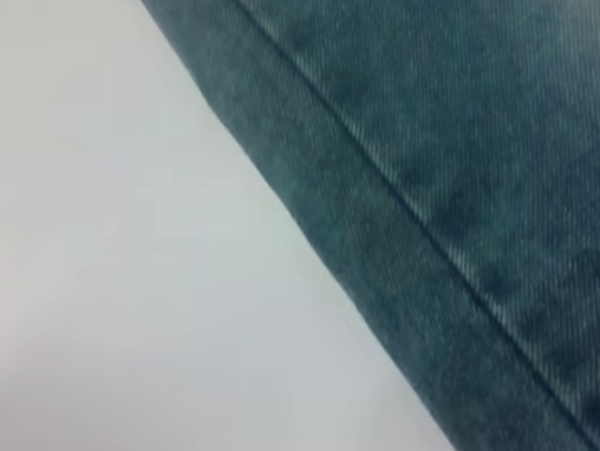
> Farther one, the surface at x=582, y=34 or the surface at x=44, y=413? Answer in a sentence.
Of the surface at x=582, y=34 and the surface at x=44, y=413, the more distant from the viewpoint is the surface at x=44, y=413.
> Farther one, the surface at x=471, y=441 or the surface at x=223, y=448? Answer in a sentence.
Of the surface at x=471, y=441 and the surface at x=223, y=448, the more distant from the viewpoint is the surface at x=223, y=448.
> Report the depth value at the surface at x=520, y=133. Answer in a sentence.
The camera is separated from the surface at x=520, y=133 by 223 mm.
> I'd like the distance from the camera to the surface at x=552, y=430. Answer in a sentence.
The surface at x=552, y=430 sits 205 mm from the camera.
> what depth is the surface at x=552, y=44 at
Answer in a sentence.
Measured from the camera, the surface at x=552, y=44 is 224 mm away.
